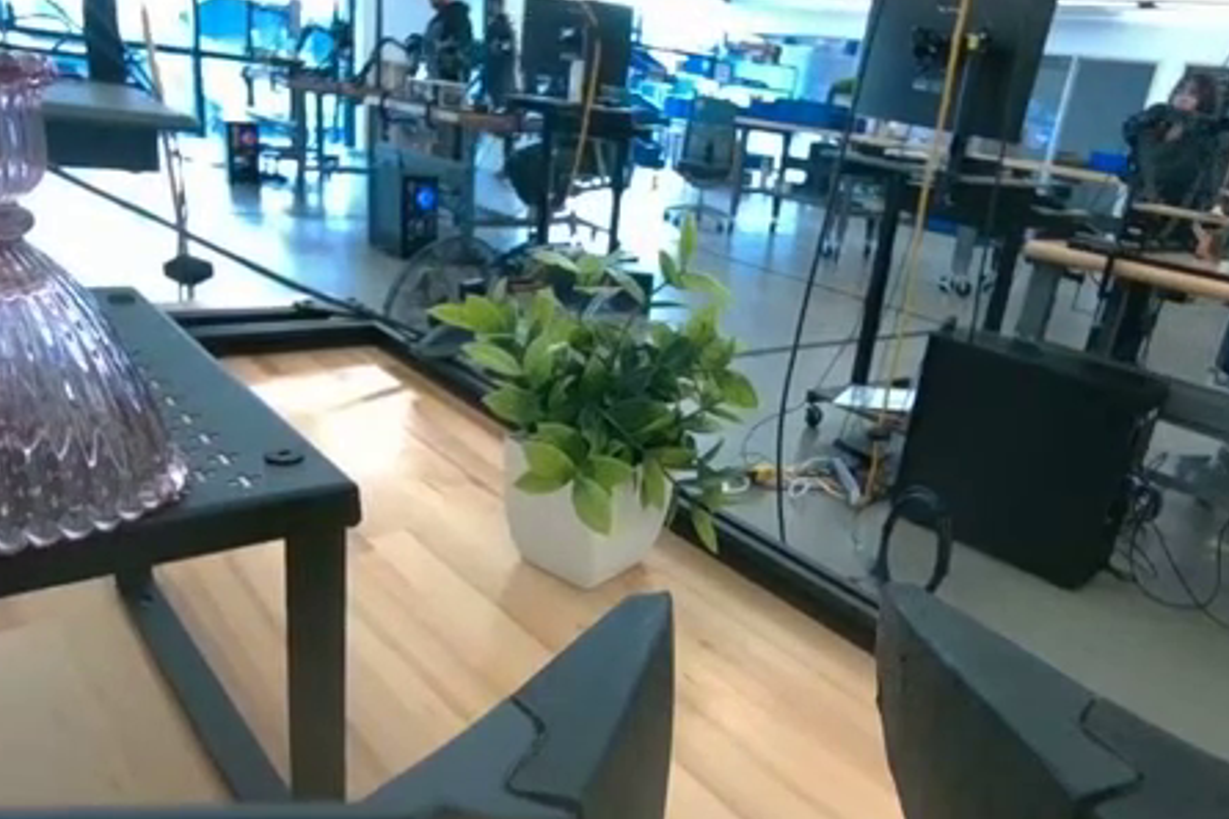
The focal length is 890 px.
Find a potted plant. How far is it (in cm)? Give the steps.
Pixel: (613, 395)
Edge pixels: (505, 442), (731, 361)
Size in pixels = √((731 - 505)² + (442 - 361)²) = 240 px
Physical size ≈ 11.3 cm
Depth = focal length × physical size / size in pixels = 890 × 11.3 / 240 = 41.9 cm
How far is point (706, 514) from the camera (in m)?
0.451
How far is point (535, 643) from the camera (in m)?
0.420
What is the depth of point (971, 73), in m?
2.419
